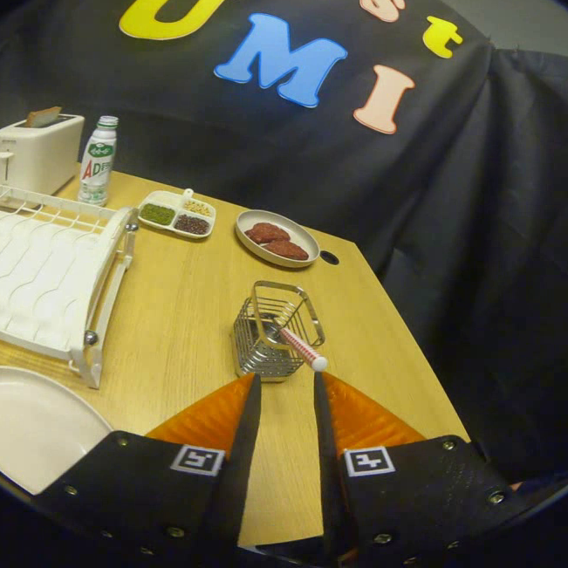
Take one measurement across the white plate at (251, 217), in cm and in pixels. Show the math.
Real span ≈ 19.5 cm
Opposite edges: (236, 219), (315, 259)
Apparent span = √((315 − 236)² + (259 − 219)²) = 89 px
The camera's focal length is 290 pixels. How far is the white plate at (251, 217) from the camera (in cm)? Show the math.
Distance = focal length × real span ÷ apparent span = 290 × 19.5 ÷ 89 = 63.5 cm
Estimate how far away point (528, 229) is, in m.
0.649
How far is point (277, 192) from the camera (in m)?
0.874
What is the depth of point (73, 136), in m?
0.368
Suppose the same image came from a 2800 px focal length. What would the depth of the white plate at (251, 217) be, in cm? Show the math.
Distance = focal length × real span ÷ apparent span = 2800 × 19.5 ÷ 89 = 613.5 cm
